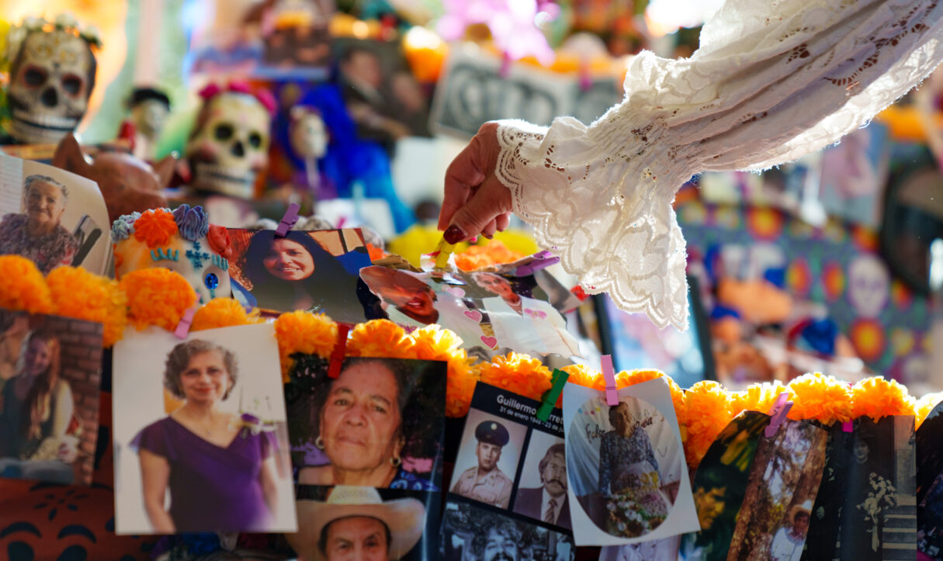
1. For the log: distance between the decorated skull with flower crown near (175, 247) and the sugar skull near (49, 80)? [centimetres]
74.3cm.
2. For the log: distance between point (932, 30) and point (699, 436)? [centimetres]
32.7cm.
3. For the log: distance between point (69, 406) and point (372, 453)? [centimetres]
17.6cm.
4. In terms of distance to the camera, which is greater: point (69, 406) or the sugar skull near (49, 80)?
The sugar skull near (49, 80).
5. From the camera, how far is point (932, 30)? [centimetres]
82.1cm.
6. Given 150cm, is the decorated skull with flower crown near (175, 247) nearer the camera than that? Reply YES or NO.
YES.
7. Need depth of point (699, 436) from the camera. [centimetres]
79.1cm.
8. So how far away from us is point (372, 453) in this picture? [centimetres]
70.9cm.
